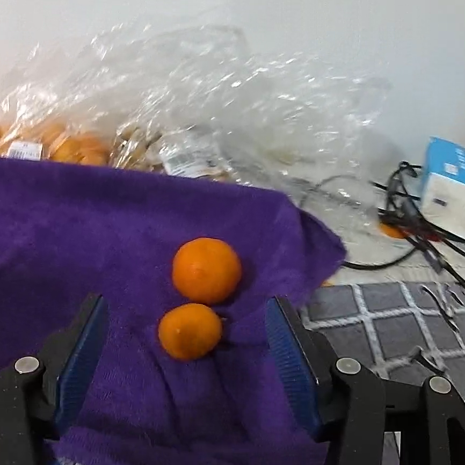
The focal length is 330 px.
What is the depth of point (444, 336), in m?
0.171
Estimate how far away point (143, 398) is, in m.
0.151
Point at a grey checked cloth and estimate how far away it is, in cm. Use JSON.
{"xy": [375, 324], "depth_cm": 18.6}
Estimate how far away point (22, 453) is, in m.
0.044
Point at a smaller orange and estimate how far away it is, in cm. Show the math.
Position in the image: (190, 329)
Opposite edges: (161, 344), (220, 319)
Span in pixels = sqrt((220 - 161)**2 + (344 - 319)**2) = 64 px
Physical span ~ 3.4 cm
Distance from the camera = focal length * physical span / span in pixels = 330 * 3.4 / 64 = 17.5 cm
